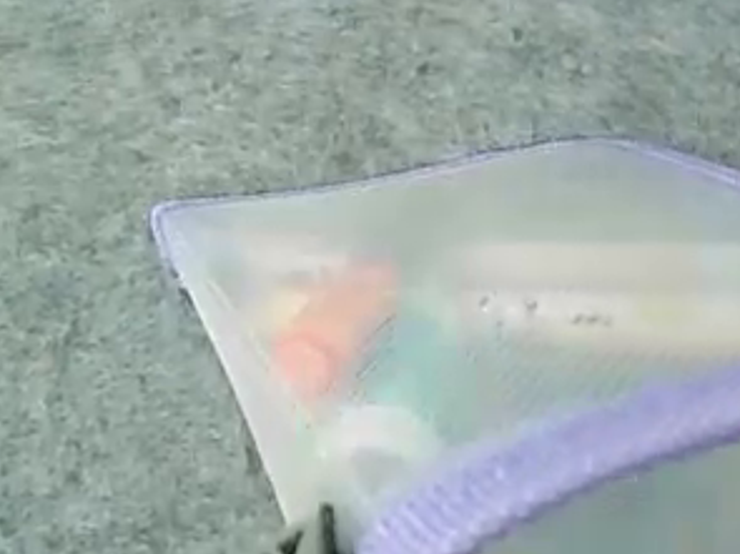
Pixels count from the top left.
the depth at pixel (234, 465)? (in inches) It's about 11 in away.
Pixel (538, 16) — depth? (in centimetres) About 33 cm.
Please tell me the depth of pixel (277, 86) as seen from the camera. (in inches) Pixel (277, 86) sits about 13 in away.
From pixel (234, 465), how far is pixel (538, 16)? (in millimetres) Roughly 156 mm in a straight line.
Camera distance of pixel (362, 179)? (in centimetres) It's roughly 32 cm from the lens.
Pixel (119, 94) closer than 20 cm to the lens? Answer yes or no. No
